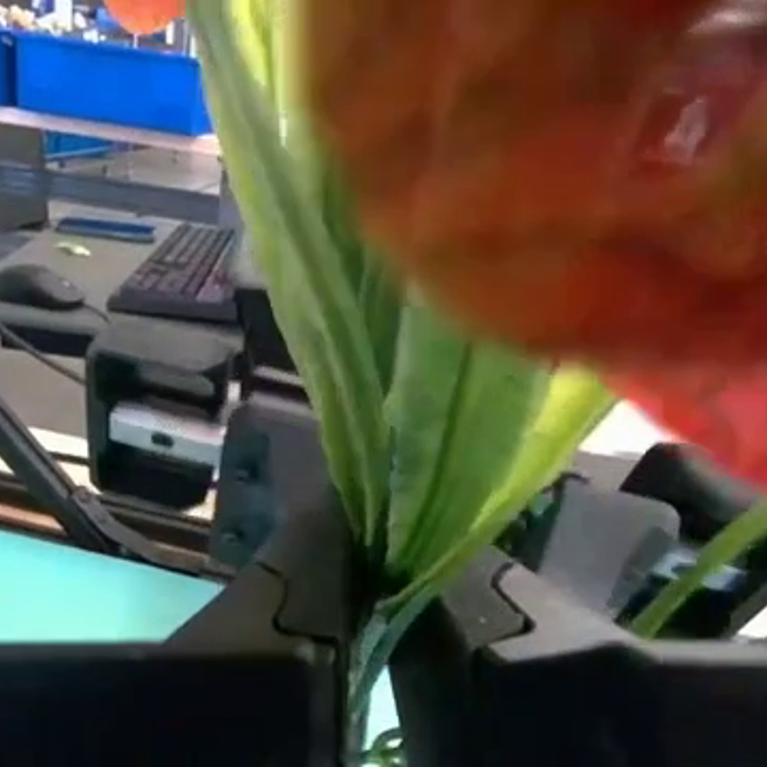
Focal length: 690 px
Along the gripper's pointing direction, would the green stem @ <763, 518> lie beyond a 83 millimetres advance? (Y/N) N
Which way, up or down in its own camera frame, should the end effector shift to point directly at the green stem @ <763, 518>? down
Does the green stem @ <763, 518> lie on the left-hand or right-hand side of the gripper? right
